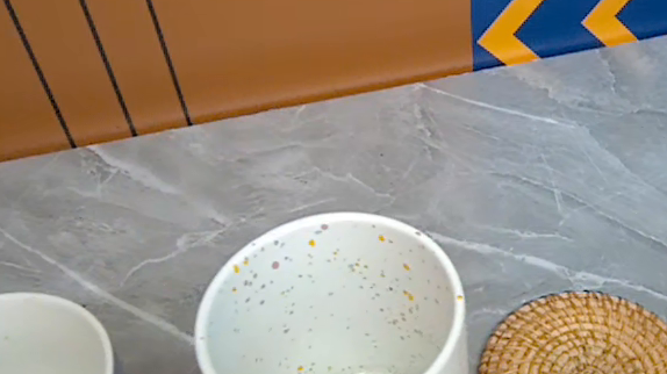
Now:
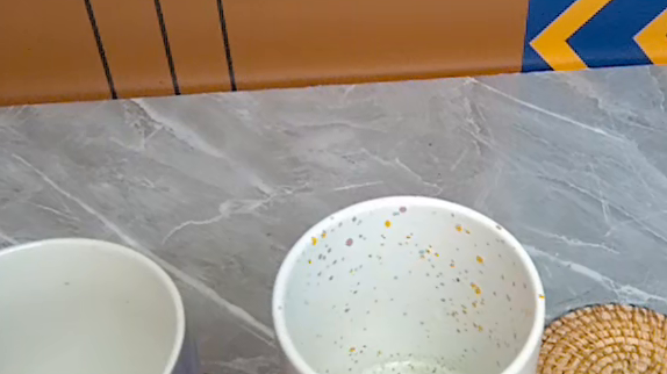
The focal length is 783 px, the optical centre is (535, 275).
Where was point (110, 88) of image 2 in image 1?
[68, 138]
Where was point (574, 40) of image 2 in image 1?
[522, 32]
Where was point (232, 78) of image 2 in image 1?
[186, 113]
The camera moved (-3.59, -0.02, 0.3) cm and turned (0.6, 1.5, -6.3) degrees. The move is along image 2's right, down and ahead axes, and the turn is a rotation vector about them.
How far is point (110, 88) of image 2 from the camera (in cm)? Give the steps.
Same point in image 1: (68, 138)
Lens distortion: small, but non-square pixels can throw off triangulation
Estimated depth ≈ 50.3 cm
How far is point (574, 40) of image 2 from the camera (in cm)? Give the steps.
Same point in image 1: (522, 32)
Lens distortion: small, but non-square pixels can throw off triangulation
Estimated depth ≈ 58.1 cm
